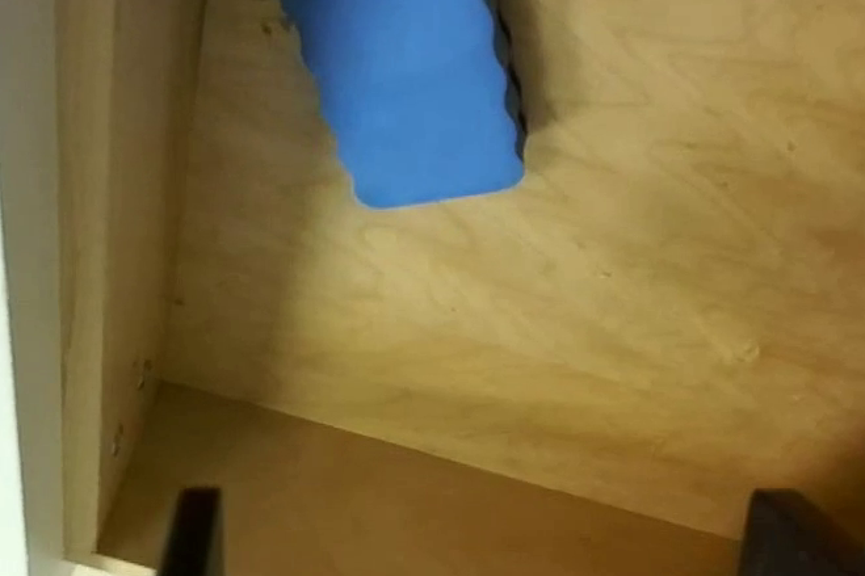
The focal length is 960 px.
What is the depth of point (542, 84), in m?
0.291
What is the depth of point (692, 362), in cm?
36.1
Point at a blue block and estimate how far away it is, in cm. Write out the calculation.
Pixel: (387, 3)
Edge pixels: (317, 80), (505, 39)
Span in pixels = sqrt((505 - 317)^2 + (80 - 39)^2) = 192 px
Physical span: about 5.2 cm
Distance = focal length * physical span / span in pixels = 960 * 5.2 / 192 = 26.0 cm
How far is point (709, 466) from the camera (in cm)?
39.7
